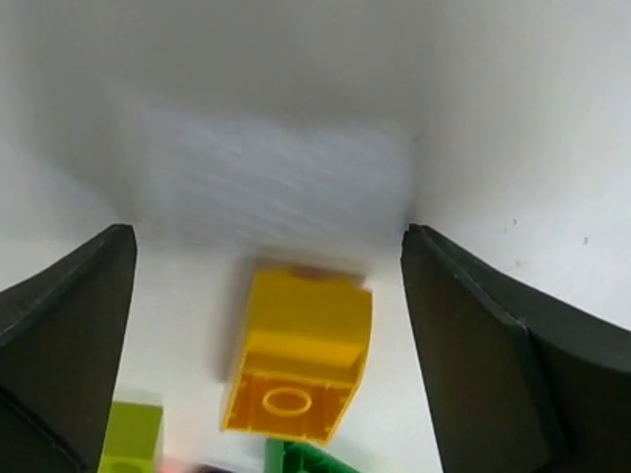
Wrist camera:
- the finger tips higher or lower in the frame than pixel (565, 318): Higher
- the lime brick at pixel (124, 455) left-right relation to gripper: Left
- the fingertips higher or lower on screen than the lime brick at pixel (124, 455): Higher
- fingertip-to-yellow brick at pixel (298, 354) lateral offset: 0.3 in right
